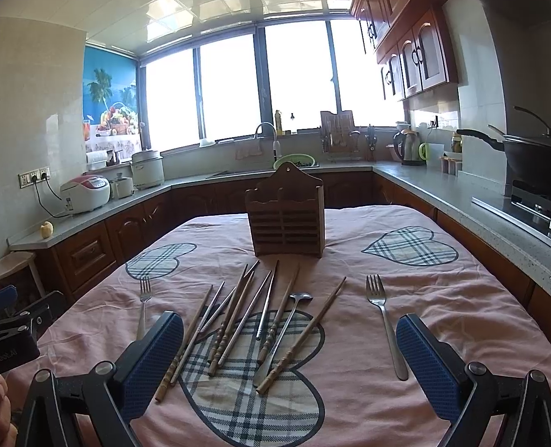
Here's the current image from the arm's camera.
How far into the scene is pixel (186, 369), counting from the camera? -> about 0.8 feet
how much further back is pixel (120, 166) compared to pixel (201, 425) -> about 5.0 feet
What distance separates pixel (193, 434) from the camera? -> about 0.5 feet
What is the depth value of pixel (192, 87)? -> about 6.8 feet
